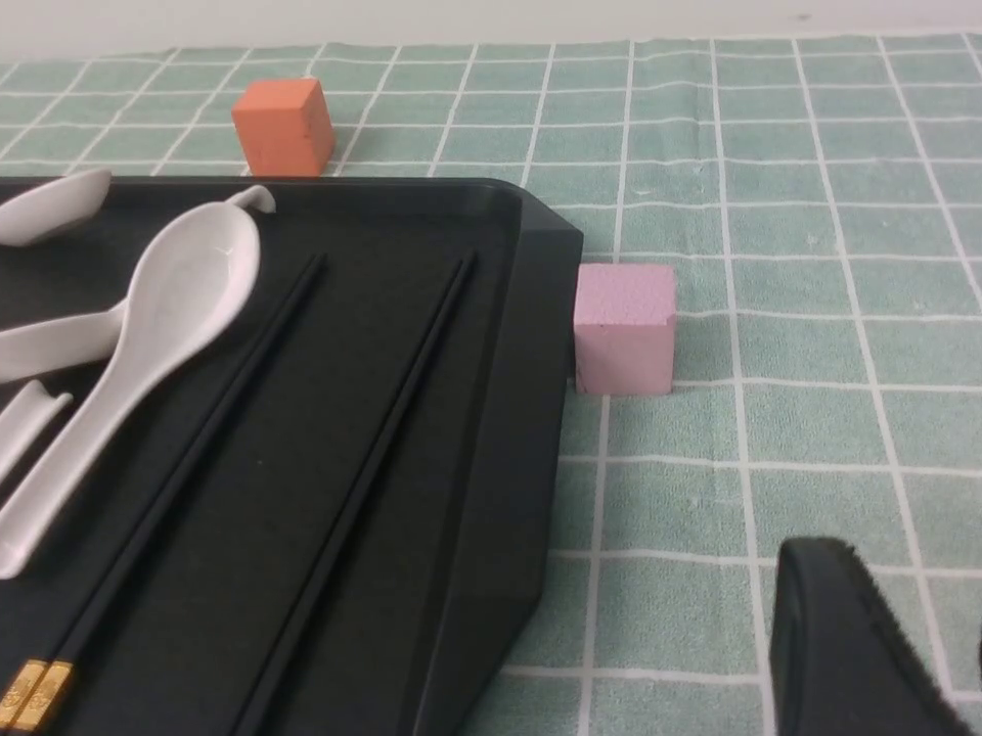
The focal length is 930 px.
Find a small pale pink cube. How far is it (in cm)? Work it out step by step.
Location: (624, 327)
Endpoints: (623, 394), (626, 263)
Size in pixels = √((626 − 623)² + (394 − 263)²) = 131 px
Actual size ≈ 4.7 cm
Depth = focal length × actual size / size in pixels = 930 × 4.7 / 131 = 33.4 cm
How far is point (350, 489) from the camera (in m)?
0.301
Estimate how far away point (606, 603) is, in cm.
26.5
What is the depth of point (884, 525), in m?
0.280
